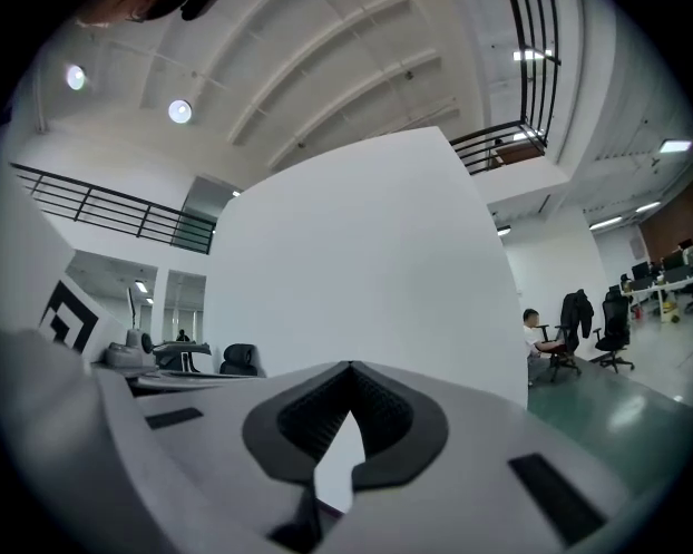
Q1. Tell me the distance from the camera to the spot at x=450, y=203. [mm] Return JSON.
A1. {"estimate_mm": 500}

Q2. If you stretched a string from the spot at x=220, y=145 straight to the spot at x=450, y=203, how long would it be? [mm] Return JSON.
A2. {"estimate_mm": 5944}

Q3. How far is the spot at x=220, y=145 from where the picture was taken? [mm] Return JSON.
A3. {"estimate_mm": 3342}

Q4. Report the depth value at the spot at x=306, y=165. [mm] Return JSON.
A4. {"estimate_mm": 1128}

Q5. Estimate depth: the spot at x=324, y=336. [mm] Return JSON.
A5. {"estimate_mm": 727}

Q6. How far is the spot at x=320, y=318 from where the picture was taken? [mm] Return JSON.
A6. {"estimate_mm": 762}

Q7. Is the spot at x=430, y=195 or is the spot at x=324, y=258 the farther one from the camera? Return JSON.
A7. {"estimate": "spot at x=324, y=258"}

